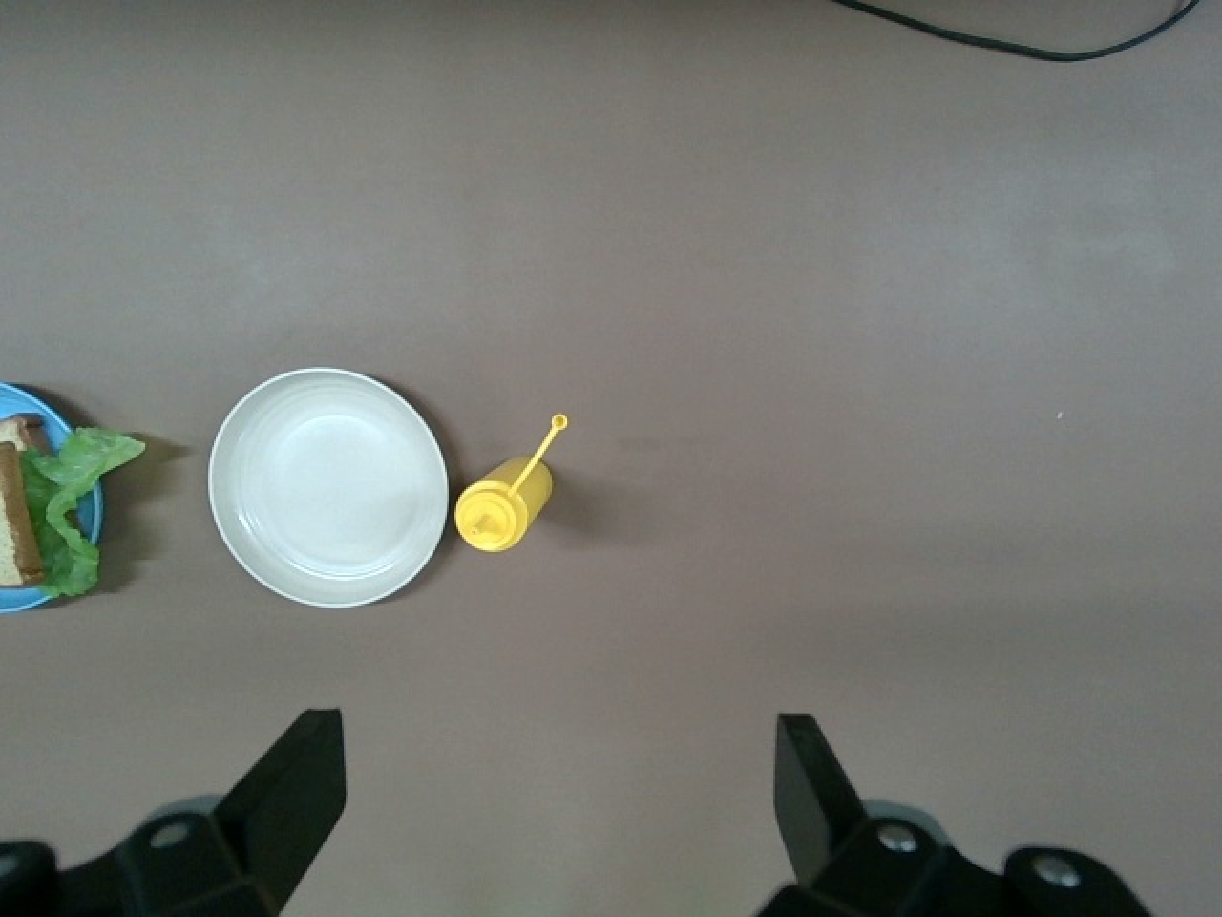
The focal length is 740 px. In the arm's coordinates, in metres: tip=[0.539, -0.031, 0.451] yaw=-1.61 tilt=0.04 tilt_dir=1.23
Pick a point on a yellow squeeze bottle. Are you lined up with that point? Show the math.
Yellow squeeze bottle: pixel (499, 507)
Where the gripper would land: (620, 477)
Gap right in the image ≈ -0.073 m
Gap up in the image ≈ 0.000 m
Image right, in the arm's axes = (cos(yaw), sin(yaw)) = (cos(-1.61), sin(-1.61)) = (-0.039, -0.999)
Image up, in the arm's axes = (-sin(yaw), cos(yaw)) = (0.999, -0.039)
Move = gap right × image right + gap up × image up = -0.073 × (-0.039, -0.999) + 0.000 × (0.999, -0.039) = (0.003, 0.073) m
Goal = tip + move = (0.539, -0.031) + (0.003, 0.073) = (0.542, 0.042) m
Length of the move = √(0.003² + 0.073²) = 0.073 m
Lined up (within 0.02 m)? 0.073 ≥ 0.02, so no
